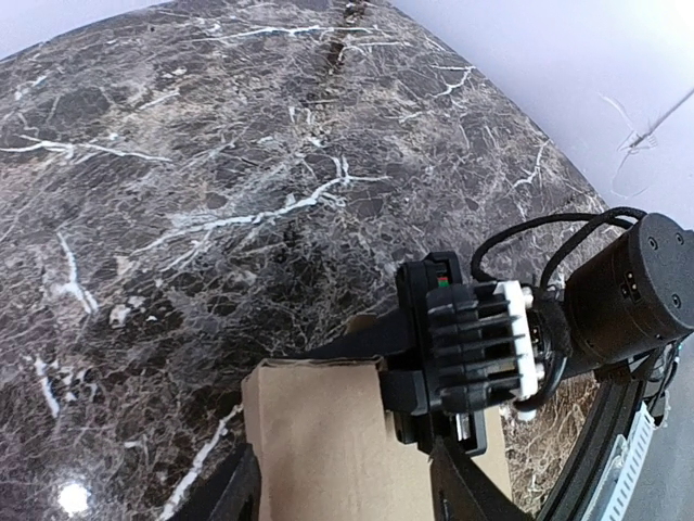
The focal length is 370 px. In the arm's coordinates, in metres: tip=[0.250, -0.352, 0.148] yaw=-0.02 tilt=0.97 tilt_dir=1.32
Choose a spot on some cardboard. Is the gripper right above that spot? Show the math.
Cardboard: at (333, 460)
Where the gripper would land: (315, 458)
Gap right in the picture: about 0.007 m
Gap up in the picture: about -0.001 m
Picture right, in the arm's axes = (cos(yaw), sin(yaw)) = (cos(-0.02), sin(-0.02)) = (1.000, -0.020)
Picture up, in the arm's axes = (-sin(yaw), cos(yaw)) = (0.020, 1.000)
Move = gap right * picture right + gap up * picture up = 0.007 * (1.000, -0.020) + (-0.001) * (0.020, 1.000) = (0.007, -0.001) m
Target = tip + move = (0.250, -0.352) + (0.007, -0.001) = (0.257, -0.353) m
Distance to move = sqrt(0.007^2 + (-0.001)^2) = 0.007 m
Lined up (within 0.02 m)? 0.007 < 0.02, so yes
